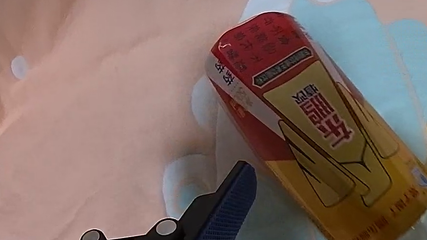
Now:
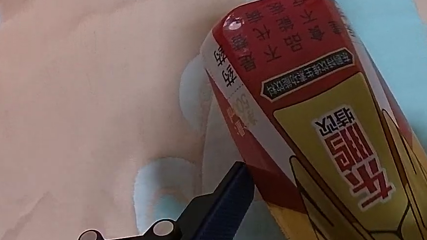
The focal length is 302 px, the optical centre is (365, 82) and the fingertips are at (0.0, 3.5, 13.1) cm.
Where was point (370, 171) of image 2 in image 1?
[334, 122]
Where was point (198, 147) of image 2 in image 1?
[210, 143]
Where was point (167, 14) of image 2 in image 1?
[174, 45]
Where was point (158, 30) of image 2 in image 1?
[168, 59]
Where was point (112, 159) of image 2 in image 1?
[141, 162]
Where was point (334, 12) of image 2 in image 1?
[294, 25]
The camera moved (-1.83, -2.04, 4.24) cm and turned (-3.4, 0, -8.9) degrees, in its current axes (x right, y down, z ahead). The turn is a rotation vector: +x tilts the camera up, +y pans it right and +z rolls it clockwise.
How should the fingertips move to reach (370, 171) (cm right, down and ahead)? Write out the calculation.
Same point in image 1: (334, 122)
Lens distortion: small
Corrected for the turn = (334, 122) rotated by (3.4, 0, 8.9) degrees = (330, 99)
Disparity in y = 99 - 171 = -72 px
Pixels from centre = 99 - 82 = 17 px
Depth = (focal length * move down - pixels from centre * move ahead) / disparity = (302 * (-2.04) - 17 * 4.24) / (-72) = (-616.08 - 72.08) / (-72) = -688.16 / (-72) = 9.6 cm
Right of the camera = (x - centre x) * depth / focal length = (370 - 365) * 9.6 / 302 = 0.2 cm
Down from the camera = (y - centre y) * depth / focal length = (171 - 82) * 9.6 / 302 = 2.8 cm
Offset = (right, down, depth) - fingertips = (0.2, 2.8, 9.6) - (0.0, 3.5, 13.1) = (0.2, -0.7, -3.5) cm
Would the fingertips close on that exact spot? maybe
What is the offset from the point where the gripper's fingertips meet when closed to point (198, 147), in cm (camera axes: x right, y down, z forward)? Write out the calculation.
Same point in image 1: (210, 143)
Lens distortion: too large to triangulate
Depth ≈ 13.7 cm
Right of the camera ≈ -8.7 cm
Down from the camera ≈ 3.4 cm
Offset = (right, down, depth) - fingertips = (-8.7, 3.4, 13.7) - (0.0, 3.5, 13.1) = (-8.7, -0.1, 0.6) cm
Would the fingertips close on that exact spot? no
